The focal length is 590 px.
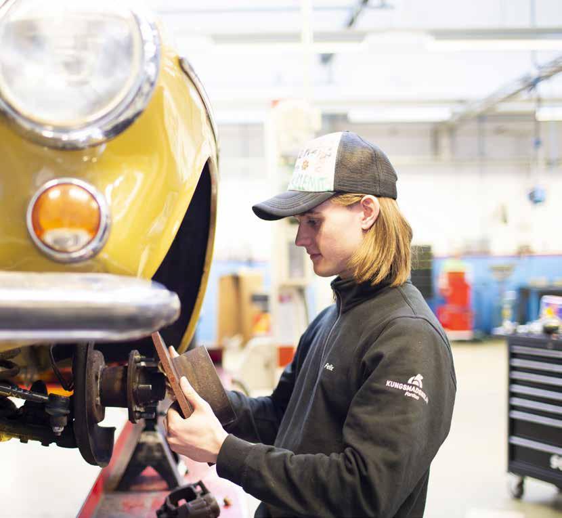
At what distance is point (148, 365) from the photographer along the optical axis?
1.19 metres

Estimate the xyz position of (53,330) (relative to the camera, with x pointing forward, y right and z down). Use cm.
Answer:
(63, -24, 8)

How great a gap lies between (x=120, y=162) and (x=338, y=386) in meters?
0.58

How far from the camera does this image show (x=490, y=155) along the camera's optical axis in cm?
1164

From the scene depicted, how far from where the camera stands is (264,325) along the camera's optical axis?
7555 millimetres

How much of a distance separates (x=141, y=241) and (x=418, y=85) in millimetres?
8932

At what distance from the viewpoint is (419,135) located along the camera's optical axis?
1154 cm

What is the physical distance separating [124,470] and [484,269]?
8958 mm

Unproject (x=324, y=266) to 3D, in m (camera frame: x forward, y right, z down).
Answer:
(1.27, 0.09, 0.02)

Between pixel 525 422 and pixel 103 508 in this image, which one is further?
pixel 525 422

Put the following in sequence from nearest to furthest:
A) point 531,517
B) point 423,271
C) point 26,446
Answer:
1. point 26,446
2. point 531,517
3. point 423,271

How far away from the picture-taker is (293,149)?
462cm

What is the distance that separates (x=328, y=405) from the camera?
1166 millimetres

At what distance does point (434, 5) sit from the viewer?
7.20 meters

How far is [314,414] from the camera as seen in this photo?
117cm

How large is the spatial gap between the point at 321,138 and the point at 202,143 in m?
0.30

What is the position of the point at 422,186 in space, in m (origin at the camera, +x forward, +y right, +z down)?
(11.26, 2.70, -1.38)

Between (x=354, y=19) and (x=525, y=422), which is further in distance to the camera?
(x=354, y=19)

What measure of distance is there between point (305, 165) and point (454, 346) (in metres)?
8.04

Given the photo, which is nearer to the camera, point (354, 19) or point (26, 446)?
point (26, 446)

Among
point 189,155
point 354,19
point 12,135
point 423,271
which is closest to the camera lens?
point 12,135

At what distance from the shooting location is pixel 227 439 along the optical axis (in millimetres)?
1069

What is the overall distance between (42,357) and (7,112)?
0.91 m
